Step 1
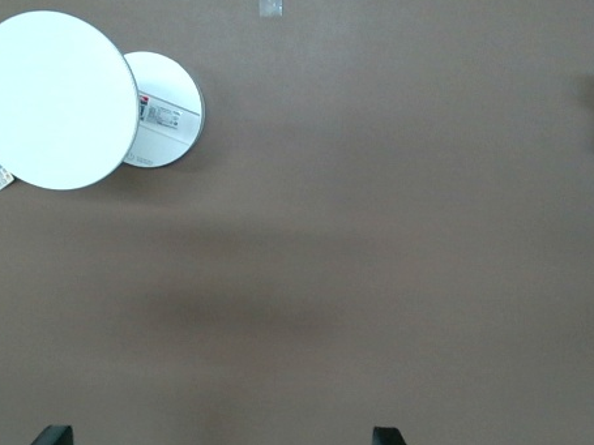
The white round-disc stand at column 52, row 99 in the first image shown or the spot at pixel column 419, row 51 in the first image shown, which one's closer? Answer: The white round-disc stand at column 52, row 99 in the first image shown is in front.
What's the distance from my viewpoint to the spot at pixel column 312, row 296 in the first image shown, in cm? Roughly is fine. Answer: Approximately 62 cm.
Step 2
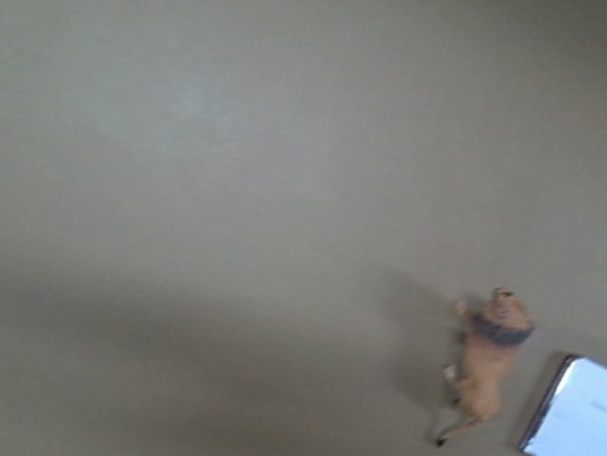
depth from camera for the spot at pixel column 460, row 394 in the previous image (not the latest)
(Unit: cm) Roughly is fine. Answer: Approximately 66 cm.
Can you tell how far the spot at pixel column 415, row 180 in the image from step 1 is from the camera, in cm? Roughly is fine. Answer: 60 cm or so.
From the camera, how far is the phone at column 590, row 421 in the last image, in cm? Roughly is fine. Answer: The depth is 46 cm.
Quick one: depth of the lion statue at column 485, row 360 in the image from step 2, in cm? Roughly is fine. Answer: I'd say 41 cm.
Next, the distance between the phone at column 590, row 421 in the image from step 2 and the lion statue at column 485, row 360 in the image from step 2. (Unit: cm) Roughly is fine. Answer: About 12 cm apart.
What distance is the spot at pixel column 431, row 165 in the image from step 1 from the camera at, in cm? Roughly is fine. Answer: 60 cm or so.
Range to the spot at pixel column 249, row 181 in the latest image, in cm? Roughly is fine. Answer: Close to 43 cm.
